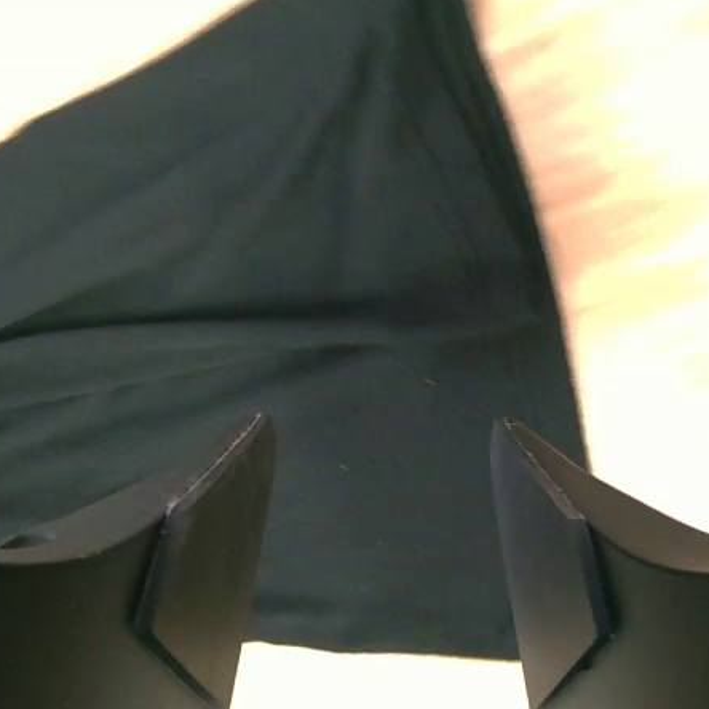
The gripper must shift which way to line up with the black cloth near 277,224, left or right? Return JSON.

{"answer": "left"}

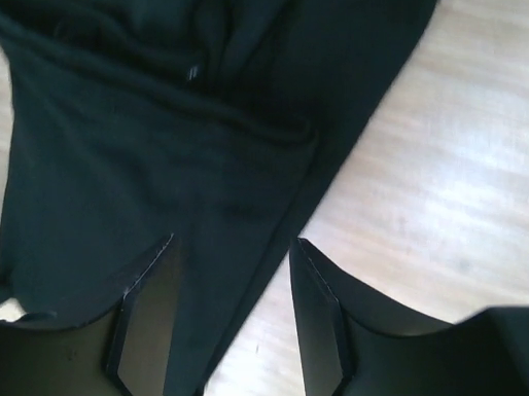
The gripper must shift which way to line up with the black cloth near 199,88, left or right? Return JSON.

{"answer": "left"}

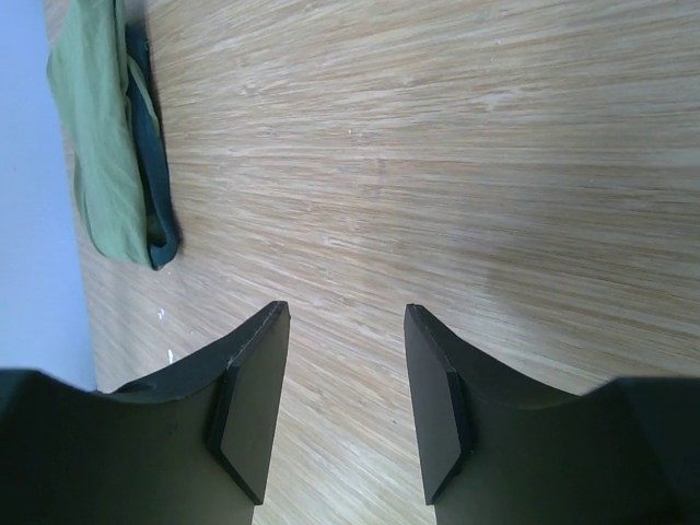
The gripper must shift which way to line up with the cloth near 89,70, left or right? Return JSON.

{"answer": "left"}

